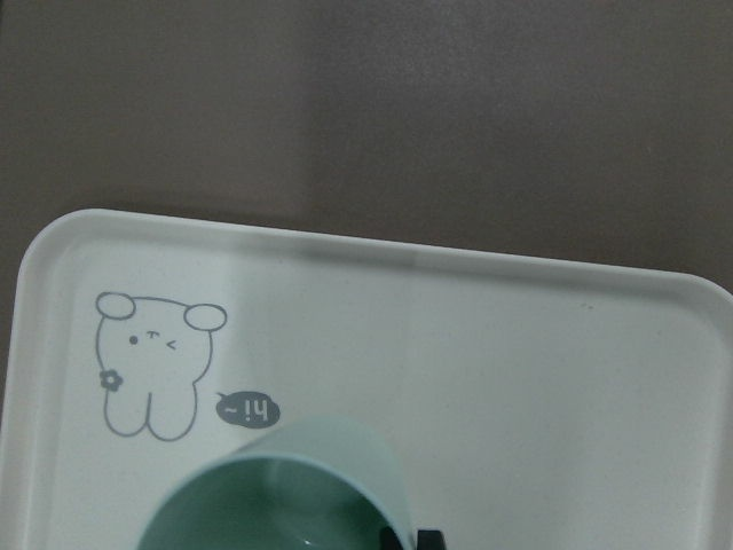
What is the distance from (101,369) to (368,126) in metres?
0.17

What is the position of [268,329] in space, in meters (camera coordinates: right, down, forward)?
(-0.044, 0.025, 0.237)

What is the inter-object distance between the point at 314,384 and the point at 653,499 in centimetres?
15.4

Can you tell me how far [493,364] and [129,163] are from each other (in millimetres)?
189

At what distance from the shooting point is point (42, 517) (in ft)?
0.80

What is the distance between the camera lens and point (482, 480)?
23.1 centimetres

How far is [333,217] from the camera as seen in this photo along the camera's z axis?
9.42 inches

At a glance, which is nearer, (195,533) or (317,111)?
(195,533)

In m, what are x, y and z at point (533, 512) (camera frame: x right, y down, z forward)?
(0.072, 0.104, 0.229)

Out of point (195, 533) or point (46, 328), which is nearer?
point (195, 533)

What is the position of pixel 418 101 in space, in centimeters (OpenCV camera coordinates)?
(2.3, -7.7, 23.7)

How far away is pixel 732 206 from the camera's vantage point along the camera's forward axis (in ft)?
0.75

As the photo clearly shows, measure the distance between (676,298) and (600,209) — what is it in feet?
0.16

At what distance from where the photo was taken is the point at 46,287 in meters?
0.24

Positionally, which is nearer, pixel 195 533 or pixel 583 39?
pixel 195 533

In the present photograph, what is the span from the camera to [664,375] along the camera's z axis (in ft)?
0.74

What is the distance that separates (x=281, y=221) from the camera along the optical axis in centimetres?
24.1

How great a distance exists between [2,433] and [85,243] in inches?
3.68

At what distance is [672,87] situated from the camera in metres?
0.23

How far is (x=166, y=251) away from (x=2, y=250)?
83 millimetres

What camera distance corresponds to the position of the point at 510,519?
23.0 centimetres
